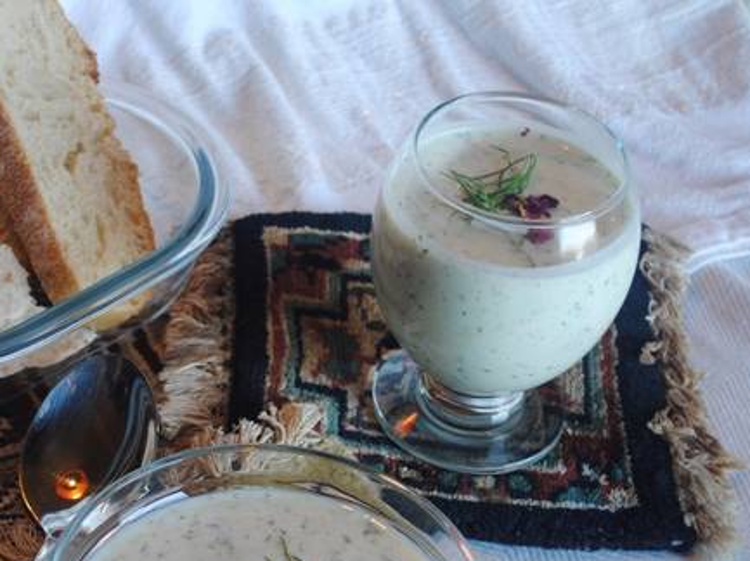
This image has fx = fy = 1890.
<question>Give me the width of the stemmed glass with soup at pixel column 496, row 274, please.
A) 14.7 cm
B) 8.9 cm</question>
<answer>B)</answer>
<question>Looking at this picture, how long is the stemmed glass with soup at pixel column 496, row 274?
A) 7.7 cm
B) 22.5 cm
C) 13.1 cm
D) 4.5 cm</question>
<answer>C)</answer>
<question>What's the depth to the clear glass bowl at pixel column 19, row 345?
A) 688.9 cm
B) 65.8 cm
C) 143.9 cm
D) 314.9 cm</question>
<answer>B)</answer>
